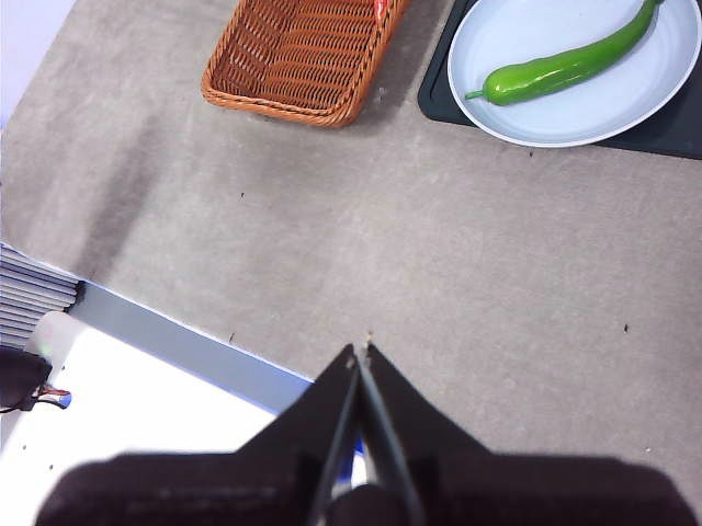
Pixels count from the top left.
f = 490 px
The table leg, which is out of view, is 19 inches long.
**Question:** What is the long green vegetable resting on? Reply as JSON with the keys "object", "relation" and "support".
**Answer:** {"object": "long green vegetable", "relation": "on", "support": "white plate"}

**Question:** how far away is the basket near (302, 56) from the camera in this shot
Use inches. Number only.
**Answer:** 21.8

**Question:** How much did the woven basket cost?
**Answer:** The photo doesn't show the basket's price, so I can't tell.

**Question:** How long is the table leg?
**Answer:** 19 inches

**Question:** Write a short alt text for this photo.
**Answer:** A robot gripper above a grey surface with a woven basket and a green pepper on a white plate.

**Question:** does the camera sit more than 41 inches from the spot at pixel (443, 113)
**Answer:** no

**Question:** What's the distance to the plate near (516, 122) from the camera position, in inches? Number only.
**Answer:** 17.3

